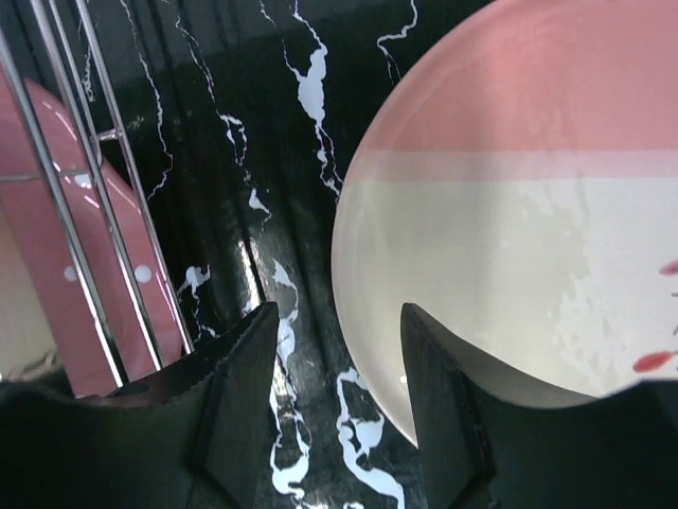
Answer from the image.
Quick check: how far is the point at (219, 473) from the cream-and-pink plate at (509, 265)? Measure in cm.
13.3cm.
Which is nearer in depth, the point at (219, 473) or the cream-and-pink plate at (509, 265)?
The point at (219, 473).
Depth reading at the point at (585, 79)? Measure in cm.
14.9cm.
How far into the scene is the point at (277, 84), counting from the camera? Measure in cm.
17.0cm.
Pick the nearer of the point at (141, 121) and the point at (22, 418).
The point at (22, 418).
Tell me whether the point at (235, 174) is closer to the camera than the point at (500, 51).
No.
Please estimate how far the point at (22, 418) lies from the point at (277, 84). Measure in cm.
15.9cm.
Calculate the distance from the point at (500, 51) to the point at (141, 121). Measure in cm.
14.9cm.
